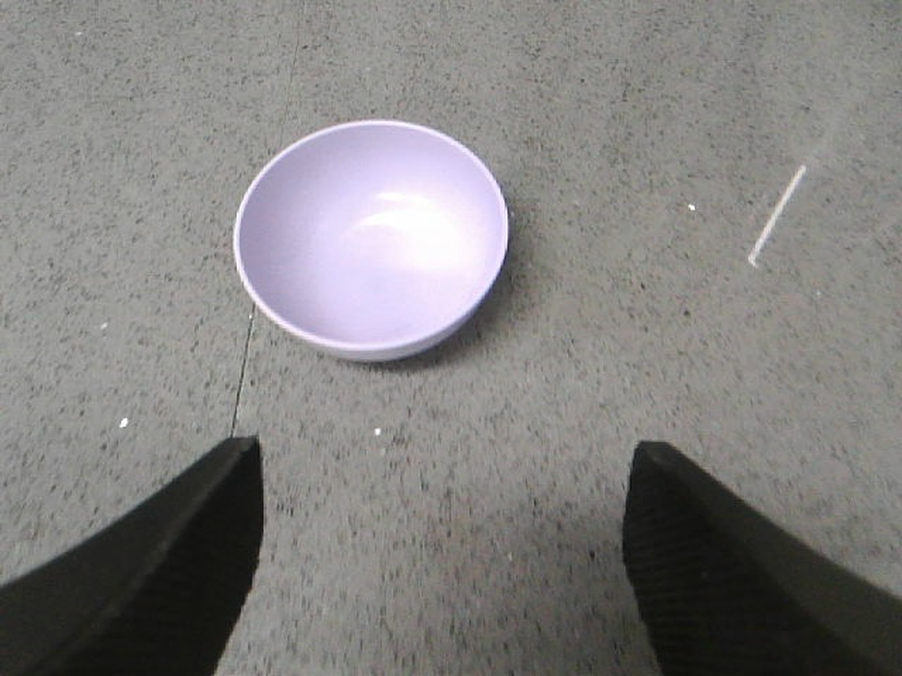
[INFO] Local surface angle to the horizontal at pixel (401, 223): 25 degrees
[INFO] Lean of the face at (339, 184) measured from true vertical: 34 degrees
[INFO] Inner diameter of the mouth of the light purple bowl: 13 centimetres
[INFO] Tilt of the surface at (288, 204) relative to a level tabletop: 63 degrees
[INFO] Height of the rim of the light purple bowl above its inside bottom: 5 centimetres
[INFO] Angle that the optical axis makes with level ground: 63 degrees
